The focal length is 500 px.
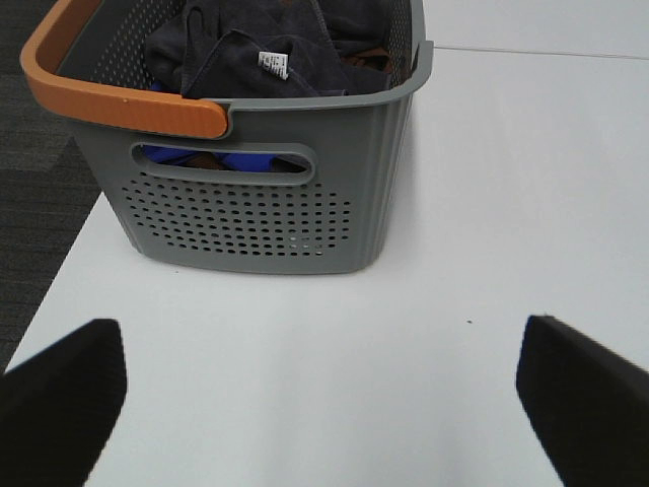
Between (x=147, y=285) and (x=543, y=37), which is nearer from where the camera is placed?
(x=147, y=285)

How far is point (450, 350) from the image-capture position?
393 millimetres

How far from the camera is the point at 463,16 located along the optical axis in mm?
750

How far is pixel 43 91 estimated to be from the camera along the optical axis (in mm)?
298

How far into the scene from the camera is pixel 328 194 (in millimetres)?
351

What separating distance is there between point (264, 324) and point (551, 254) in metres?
0.264

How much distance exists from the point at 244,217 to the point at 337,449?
0.175 meters

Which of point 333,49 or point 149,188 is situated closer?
point 149,188

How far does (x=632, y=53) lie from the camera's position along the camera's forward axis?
680 mm

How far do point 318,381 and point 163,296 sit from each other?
0.152 m

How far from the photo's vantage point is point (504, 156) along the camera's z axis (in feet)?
1.779

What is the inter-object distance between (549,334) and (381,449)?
27.1cm

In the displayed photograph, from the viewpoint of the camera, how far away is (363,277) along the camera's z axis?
1.440ft

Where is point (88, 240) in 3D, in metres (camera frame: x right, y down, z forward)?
(-0.217, 0.018, 0.467)

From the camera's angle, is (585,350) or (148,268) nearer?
(585,350)

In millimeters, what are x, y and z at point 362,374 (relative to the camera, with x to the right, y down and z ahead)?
(30, 116, 380)

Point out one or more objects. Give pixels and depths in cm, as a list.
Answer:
- dark towel (294,46): 47.8 cm

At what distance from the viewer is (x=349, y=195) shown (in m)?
0.355
